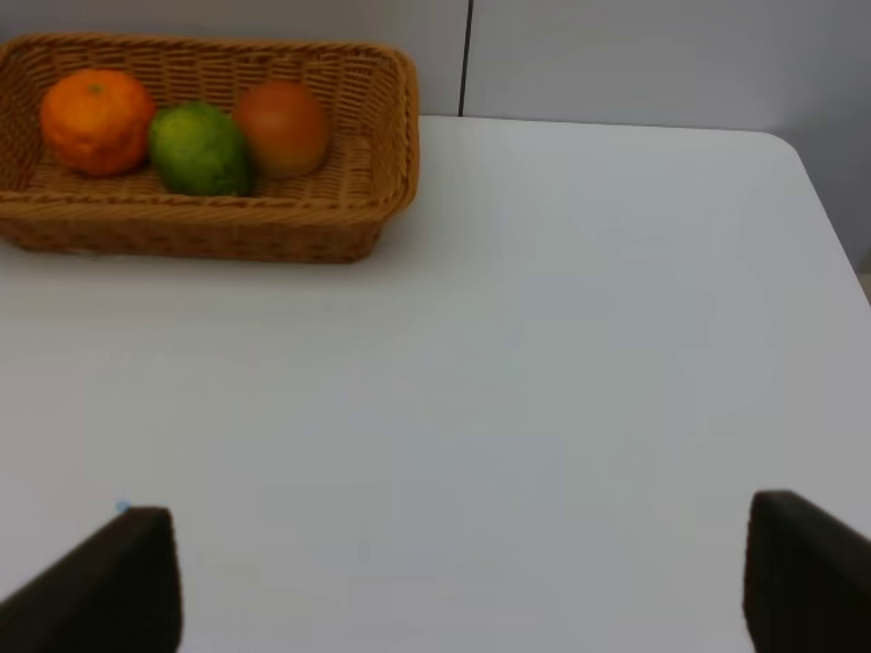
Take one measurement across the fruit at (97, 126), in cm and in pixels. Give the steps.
Actual span ~ 7.0 cm
Edge pixels: (97, 70), (97, 174)
Span in the image = 174 - 70 = 104 px
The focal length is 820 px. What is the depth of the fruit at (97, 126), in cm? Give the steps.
Distance from the camera = focal length * actual span / span in the image = 820 * 7.0 / 104 = 55.2 cm
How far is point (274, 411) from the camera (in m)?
0.461
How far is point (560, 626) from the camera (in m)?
0.382
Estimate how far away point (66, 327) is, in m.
0.496
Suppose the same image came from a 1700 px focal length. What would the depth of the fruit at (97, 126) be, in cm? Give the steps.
Distance from the camera = focal length * actual span / span in the image = 1700 * 7.0 / 104 = 114.4 cm
